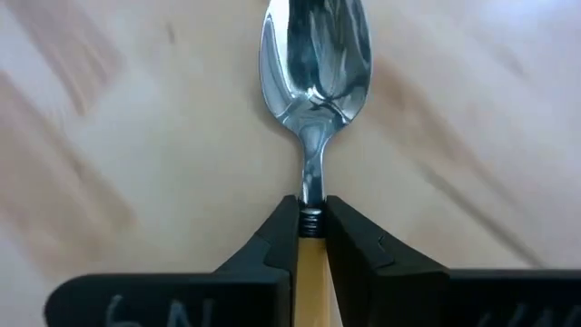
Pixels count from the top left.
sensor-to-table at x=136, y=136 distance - 9.8 cm.
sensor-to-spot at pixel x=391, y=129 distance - 9.6 cm.
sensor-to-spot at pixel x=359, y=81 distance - 9.1 cm.
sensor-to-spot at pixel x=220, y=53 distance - 10.0 cm.
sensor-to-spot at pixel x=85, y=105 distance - 10.0 cm.
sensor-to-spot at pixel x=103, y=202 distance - 9.7 cm.
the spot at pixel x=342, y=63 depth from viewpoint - 9.1 cm.
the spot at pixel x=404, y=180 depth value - 9.4 cm.
